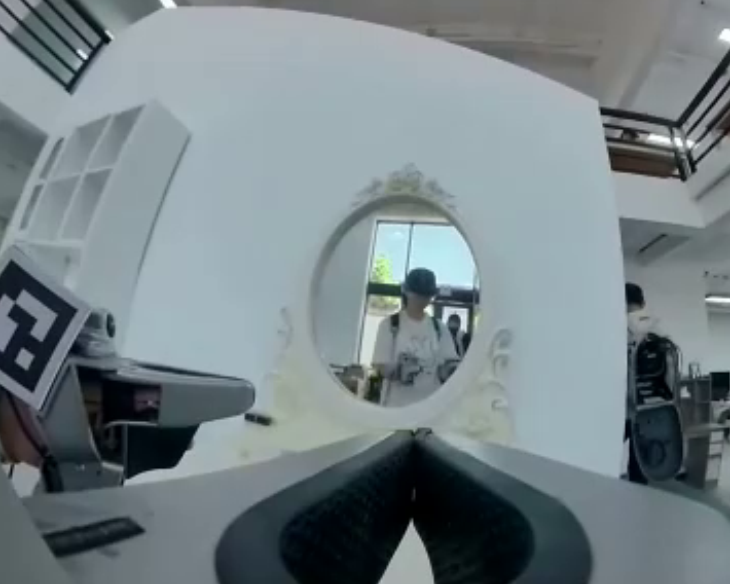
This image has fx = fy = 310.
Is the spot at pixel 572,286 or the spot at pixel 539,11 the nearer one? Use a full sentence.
The nearer to the camera, of the spot at pixel 572,286 and the spot at pixel 539,11, is the spot at pixel 572,286.

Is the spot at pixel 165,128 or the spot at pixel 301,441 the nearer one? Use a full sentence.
The nearer to the camera, of the spot at pixel 165,128 and the spot at pixel 301,441, is the spot at pixel 301,441.

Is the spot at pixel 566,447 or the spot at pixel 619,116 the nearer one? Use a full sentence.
The nearer to the camera, of the spot at pixel 566,447 and the spot at pixel 619,116, is the spot at pixel 566,447.

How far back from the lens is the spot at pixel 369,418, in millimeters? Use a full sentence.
Seen from the camera, the spot at pixel 369,418 lies at a depth of 724 millimeters.

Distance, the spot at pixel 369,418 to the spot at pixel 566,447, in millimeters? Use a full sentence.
The estimated distance from the spot at pixel 566,447 to the spot at pixel 369,418 is 496 millimeters.

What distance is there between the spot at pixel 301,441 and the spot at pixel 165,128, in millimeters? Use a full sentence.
Between the spot at pixel 301,441 and the spot at pixel 165,128, the distance is 1279 millimeters.

